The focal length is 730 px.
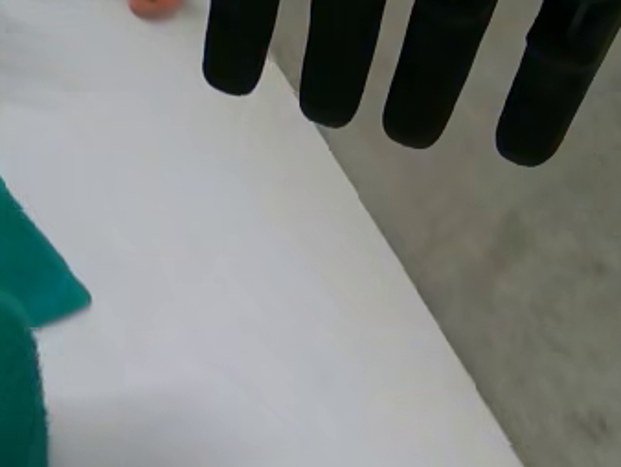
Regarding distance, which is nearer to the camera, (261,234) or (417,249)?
(261,234)

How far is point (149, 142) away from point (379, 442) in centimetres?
26.7

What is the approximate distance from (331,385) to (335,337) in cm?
5.5

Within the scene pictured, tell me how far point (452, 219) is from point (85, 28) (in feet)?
1.273

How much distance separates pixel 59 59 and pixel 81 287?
0.212 meters

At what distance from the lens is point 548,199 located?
68.6 cm

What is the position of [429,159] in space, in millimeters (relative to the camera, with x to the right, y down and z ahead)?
(118, -74, 760)

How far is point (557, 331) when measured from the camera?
26.24 inches

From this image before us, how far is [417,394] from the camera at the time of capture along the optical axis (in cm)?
58.9

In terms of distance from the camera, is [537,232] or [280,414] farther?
[537,232]

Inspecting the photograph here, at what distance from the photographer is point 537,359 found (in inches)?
26.53

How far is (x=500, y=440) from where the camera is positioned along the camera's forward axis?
2.167 feet

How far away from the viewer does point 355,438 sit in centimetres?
47.4

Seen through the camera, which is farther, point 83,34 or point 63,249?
point 83,34

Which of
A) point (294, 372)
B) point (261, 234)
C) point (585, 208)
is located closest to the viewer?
point (294, 372)

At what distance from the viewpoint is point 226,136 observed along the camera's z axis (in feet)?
2.069

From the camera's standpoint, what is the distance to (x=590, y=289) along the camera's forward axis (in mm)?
655

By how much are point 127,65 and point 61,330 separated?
294 millimetres

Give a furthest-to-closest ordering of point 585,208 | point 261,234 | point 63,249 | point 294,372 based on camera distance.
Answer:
point 585,208
point 261,234
point 294,372
point 63,249

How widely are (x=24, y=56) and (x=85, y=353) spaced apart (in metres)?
0.234

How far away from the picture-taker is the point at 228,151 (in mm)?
614

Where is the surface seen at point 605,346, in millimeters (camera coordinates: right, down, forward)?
(252, 98, 642)

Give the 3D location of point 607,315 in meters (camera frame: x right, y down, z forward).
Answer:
(0.253, 0.071, 0.645)
